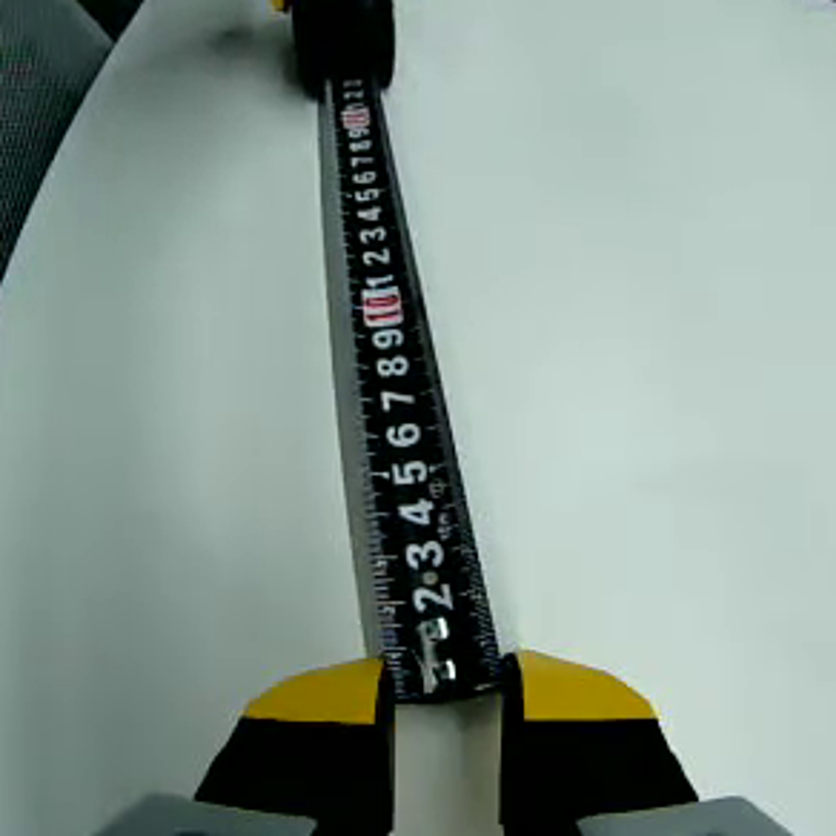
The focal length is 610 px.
I'd like to know the width of the tape measure.
2.8 cm
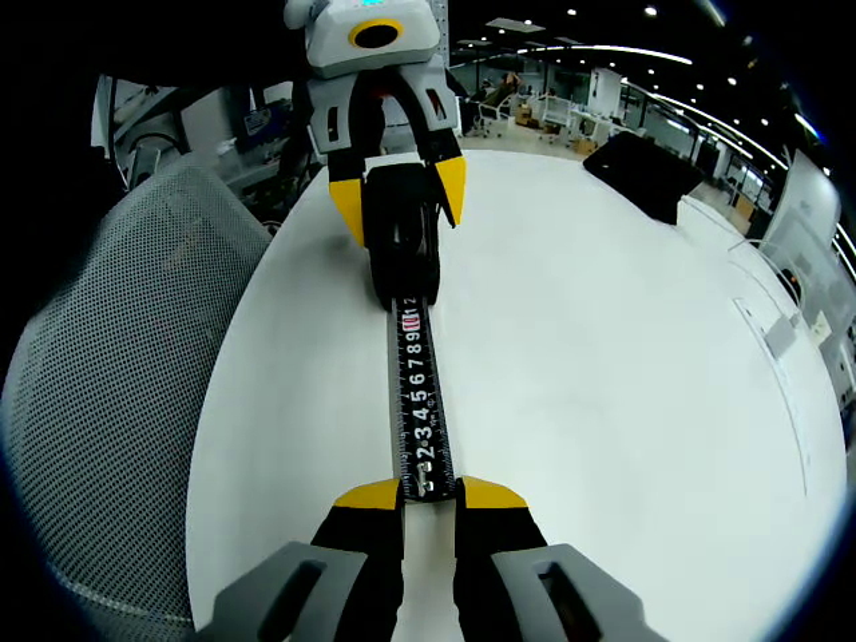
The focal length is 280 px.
I'd like to know the width of the black tape measure.
2.2 cm
